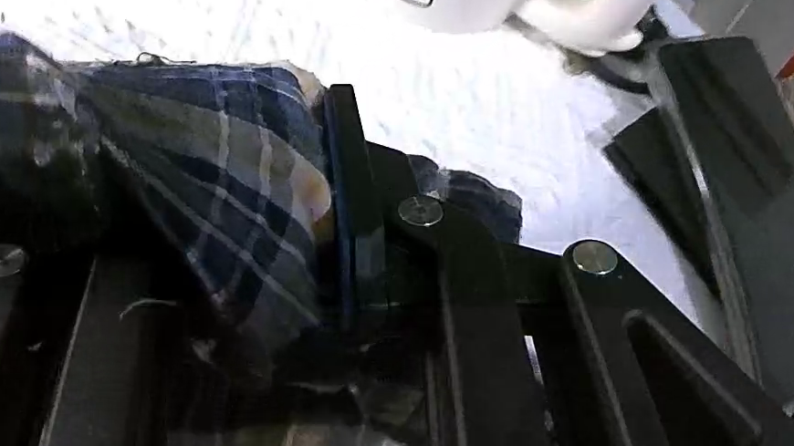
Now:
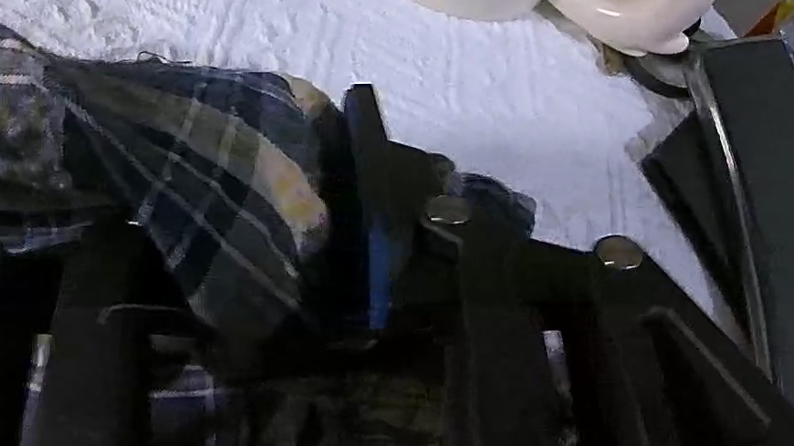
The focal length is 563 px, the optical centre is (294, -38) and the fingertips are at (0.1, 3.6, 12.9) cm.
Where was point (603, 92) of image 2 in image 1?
[567, 89]
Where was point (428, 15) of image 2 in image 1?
[406, 28]
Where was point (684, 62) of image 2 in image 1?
[643, 59]
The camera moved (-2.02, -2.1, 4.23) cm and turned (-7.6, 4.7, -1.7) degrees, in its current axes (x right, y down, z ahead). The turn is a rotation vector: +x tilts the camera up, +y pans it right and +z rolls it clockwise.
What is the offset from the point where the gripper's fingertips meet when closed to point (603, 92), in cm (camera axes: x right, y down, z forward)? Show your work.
In image 1: (567, 89)
Lens distortion: too large to triangulate
Estimated depth ≈ 18.3 cm
Right of the camera ≈ 11.5 cm
Down from the camera ≈ 4.8 cm
Offset = (right, down, depth) - fingertips = (11.5, 4.8, 18.3) - (0.1, 3.6, 12.9) = (11.4, 1.2, 5.4) cm
Between the fingers? no
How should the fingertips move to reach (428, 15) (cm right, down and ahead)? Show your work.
In image 1: (406, 28)
Lens distortion: small
Corrected for the turn = (406, 28) rotated by (7.6, -4.7, 1.7) degrees = (357, -45)
Disparity in x = 357 - 428 = -71 px
Pixels from centre = 357 - 294 = 63 px
Depth = (focal length · move right - pixels from centre · move ahead) / disparity = (563 · (-2.02) - 63 · 4.23) / (-71) = (-1137.26 - 266.49) / (-71) = -1403.75 / (-71) = 19.8 cm
Right of the camera = (x - centre x) · depth / focal length = (428 - 294) · 19.8 / 563 = 4.7 cm
Down from the camera = (y - centre y) · depth / focal length = (15 - (-38)) · 19.8 / 563 = 1.9 cm
Offset = (right, down, depth) - fingertips = (4.7, 1.9, 19.8) - (0.1, 3.6, 12.9) = (4.6, -1.7, 6.9) cm
Between the fingers? no
